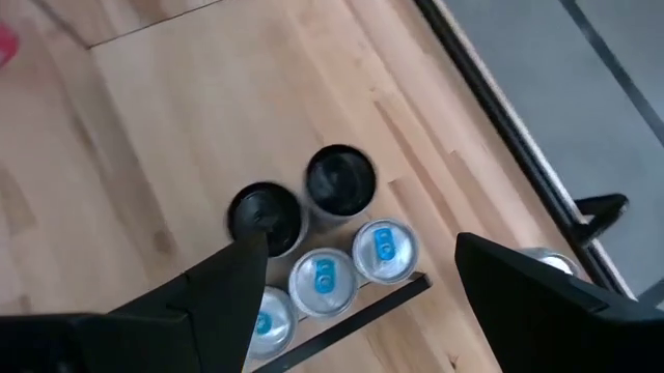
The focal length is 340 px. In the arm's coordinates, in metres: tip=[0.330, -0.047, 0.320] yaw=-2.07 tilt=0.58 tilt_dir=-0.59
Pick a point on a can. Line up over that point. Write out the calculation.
Can: pixel (324, 275)
Going straight down, the gripper lands at: (339, 253)
Gap right in the image ≈ -0.012 m
Gap up in the image ≈ -0.016 m
Image right, in the arm's axes = (cos(yaw), sin(yaw)) = (cos(-2.07), sin(-2.07)) = (-0.479, -0.878)
Image up, in the arm's axes = (-sin(yaw), cos(yaw)) = (0.878, -0.479)
Move = gap right · image right + gap up · image up = -0.012 · (-0.479, -0.878) + (-0.016) · (0.878, -0.479) = (-0.008, 0.018) m
Target = tip + move = (0.330, -0.047) + (-0.008, 0.018) = (0.322, -0.029) m
Length of the move = √((-0.008)² + 0.018²) = 0.01970 m
Lined up to begin with (within 0.02 m)? 0.01970 < 0.02, so yes
